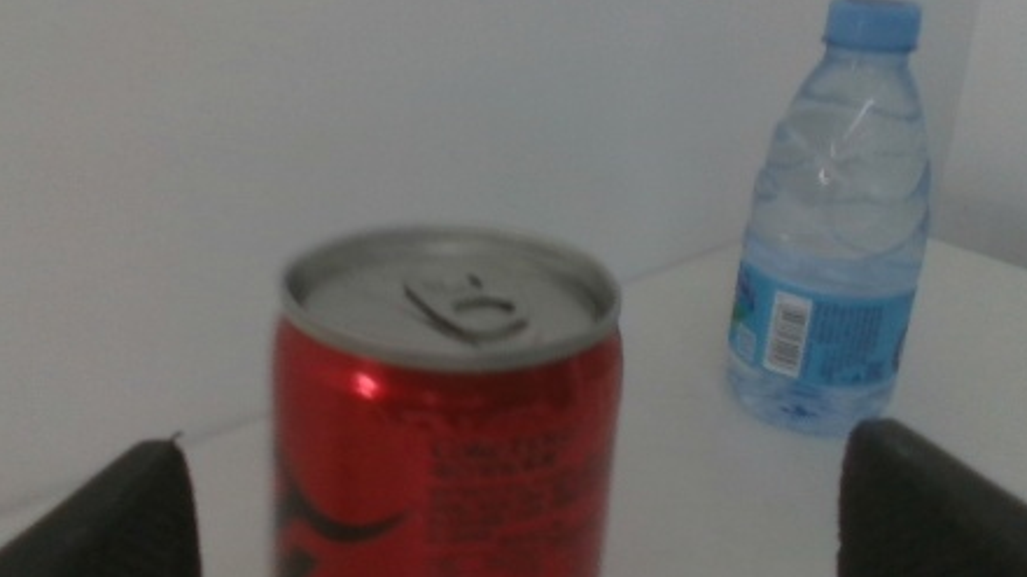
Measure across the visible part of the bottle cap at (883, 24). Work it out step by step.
Actual size ≈ 3.1 cm
Endpoints: (826, 19), (919, 28)
Size in the image = √((919 - 826)² + (28 - 19)²) = 93 px
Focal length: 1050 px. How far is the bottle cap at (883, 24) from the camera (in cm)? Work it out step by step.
Distance = focal length × actual size / size in the image = 1050 × 3.1 / 93 = 35.0 cm
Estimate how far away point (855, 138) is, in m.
0.372
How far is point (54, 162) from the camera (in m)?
0.320
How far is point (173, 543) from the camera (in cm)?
11.0
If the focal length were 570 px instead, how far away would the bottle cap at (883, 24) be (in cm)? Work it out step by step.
Distance = focal length × actual size / size in the image = 570 × 3.1 / 93 = 19.0 cm
